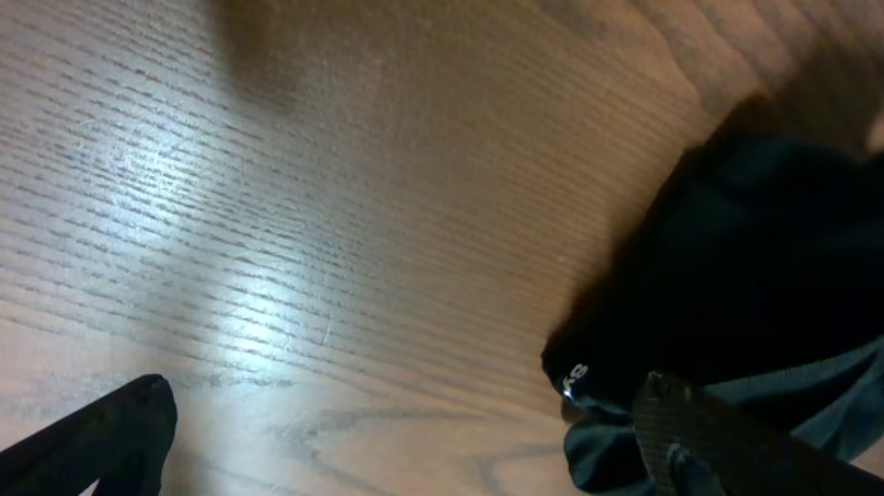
How far in front of the tool tip does the black garment located at column 739, row 306 sit along the gripper's pointing direction, ignoring sideways offset? Use inches. A rough figure will do.
5 inches

Sideways adjustment for the black garment located at column 739, row 306? Use inches. A rough figure will do.
right by 6 inches

